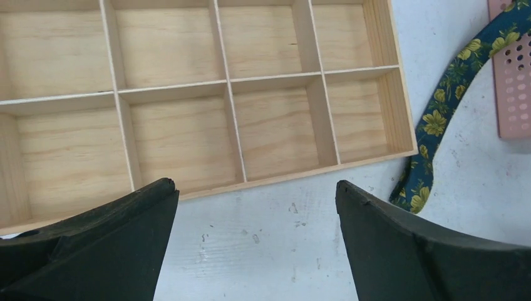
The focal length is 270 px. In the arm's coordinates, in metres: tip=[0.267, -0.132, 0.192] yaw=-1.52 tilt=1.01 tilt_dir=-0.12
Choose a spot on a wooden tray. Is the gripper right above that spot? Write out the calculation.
Wooden tray: at (227, 95)
Where the gripper would land: (221, 182)
Offset right in the picture ≈ 0.001 m
Offset up in the picture ≈ 0.093 m
Picture right, in the arm's axes = (cos(yaw), sin(yaw)) = (cos(-1.52), sin(-1.52)) = (0.051, -0.999)
Picture up, in the arm's axes = (-sin(yaw), cos(yaw)) = (0.999, 0.051)
Move = offset right × picture right + offset up × picture up = 0.001 × (0.051, -0.999) + 0.093 × (0.999, 0.051) = (0.093, 0.004) m
Target = tip + move = (0.267, -0.132) + (0.093, 0.004) = (0.360, -0.128) m
Length of the move = √(0.093² + 0.004²) = 0.093 m
Lined up (within 0.02 m)? 0.093 ≥ 0.02, so no
